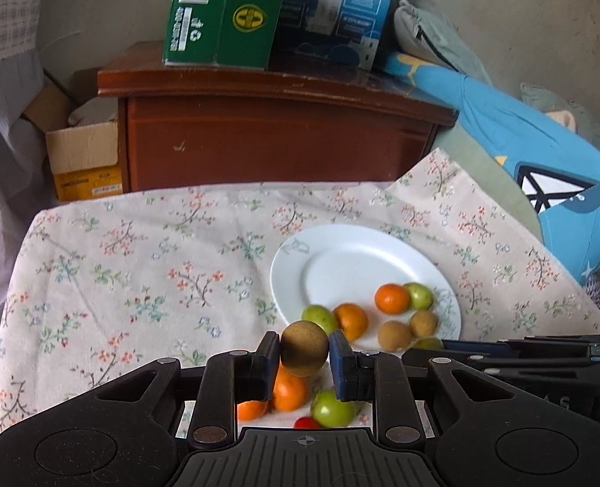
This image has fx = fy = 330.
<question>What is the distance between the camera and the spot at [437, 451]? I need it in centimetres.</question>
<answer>In this image, the depth of the spot at [437, 451] is roughly 5.0 centimetres.</answer>
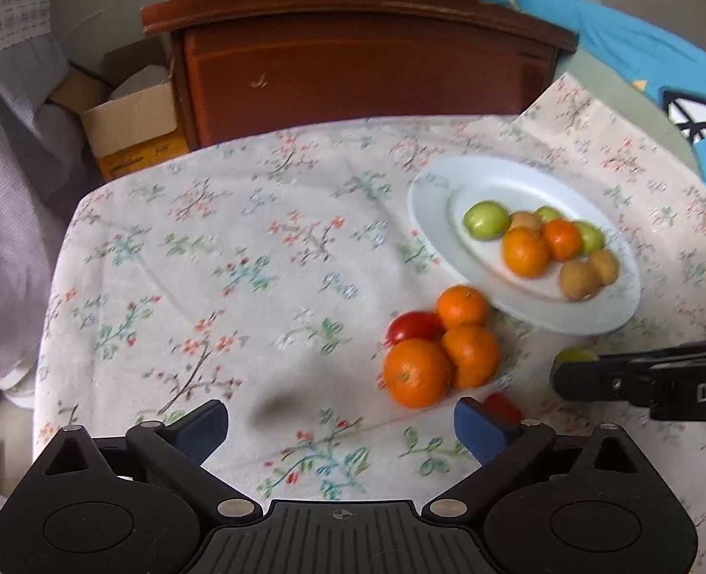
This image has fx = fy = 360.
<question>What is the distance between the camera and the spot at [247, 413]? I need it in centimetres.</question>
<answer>In this image, the depth of the spot at [247, 413] is roughly 16.3 centimetres.</answer>
